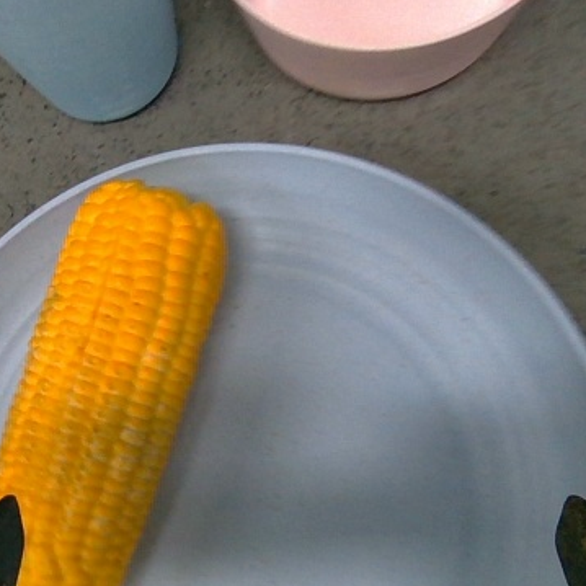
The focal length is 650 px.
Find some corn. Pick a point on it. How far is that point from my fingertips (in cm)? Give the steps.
Where the fingertips would meet: at (275, 513), depth ≈ 10.0 cm
Corn: at (111, 426), depth ≈ 17.3 cm
Forward = object depth − fingertip depth = 17.3 − 10.0 = 7.3 cm
Right of the fingertips ≈ -3.8 cm
Down from the fingertips ≈ -0.7 cm
Distance = √(forward² + right² + down²) = √(7.3² + (-3.8)² + (-0.7)²) = 8.3 cm
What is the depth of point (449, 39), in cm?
18.3
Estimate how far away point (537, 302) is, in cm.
17.5
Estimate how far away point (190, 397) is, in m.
0.210
